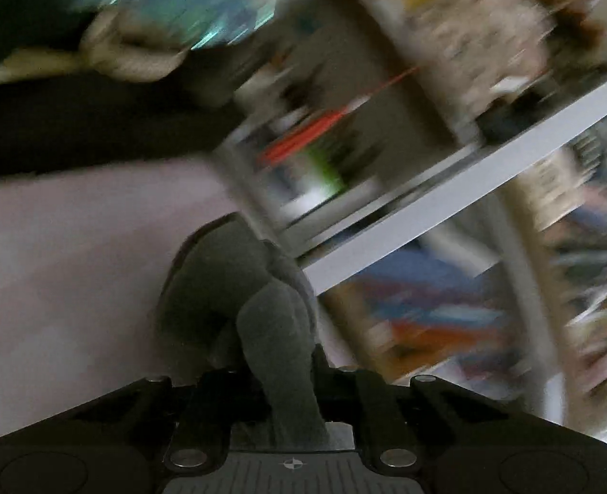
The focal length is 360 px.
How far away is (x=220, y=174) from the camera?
1.359ft

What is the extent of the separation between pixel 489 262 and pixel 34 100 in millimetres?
526

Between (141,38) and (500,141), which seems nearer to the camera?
(141,38)

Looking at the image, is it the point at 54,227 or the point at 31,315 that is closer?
the point at 31,315

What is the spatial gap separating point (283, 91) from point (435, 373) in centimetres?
50.2

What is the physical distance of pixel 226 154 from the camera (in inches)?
18.91

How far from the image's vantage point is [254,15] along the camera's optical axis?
237 millimetres

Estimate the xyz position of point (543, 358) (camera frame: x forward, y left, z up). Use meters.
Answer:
(0.440, -0.371, -0.165)

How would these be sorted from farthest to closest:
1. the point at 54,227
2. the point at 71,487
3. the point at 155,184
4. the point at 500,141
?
the point at 500,141
the point at 155,184
the point at 54,227
the point at 71,487

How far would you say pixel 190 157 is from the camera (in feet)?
1.190

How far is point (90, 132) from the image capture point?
0.203 metres

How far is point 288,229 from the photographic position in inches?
20.14

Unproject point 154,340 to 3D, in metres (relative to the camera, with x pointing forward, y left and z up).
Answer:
(0.182, 0.083, -0.052)

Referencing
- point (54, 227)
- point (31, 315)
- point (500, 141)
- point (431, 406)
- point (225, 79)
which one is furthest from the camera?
point (500, 141)

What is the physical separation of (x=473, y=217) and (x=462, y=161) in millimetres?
217

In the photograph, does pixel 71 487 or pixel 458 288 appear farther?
pixel 458 288

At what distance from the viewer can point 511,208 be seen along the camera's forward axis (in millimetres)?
466

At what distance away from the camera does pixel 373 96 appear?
0.639 m

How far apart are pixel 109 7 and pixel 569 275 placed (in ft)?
2.294

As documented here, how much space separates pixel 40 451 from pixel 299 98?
588 millimetres

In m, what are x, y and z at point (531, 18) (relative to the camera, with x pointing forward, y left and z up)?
(0.315, -0.291, 0.295)

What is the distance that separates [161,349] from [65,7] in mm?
223

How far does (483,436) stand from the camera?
0.195ft
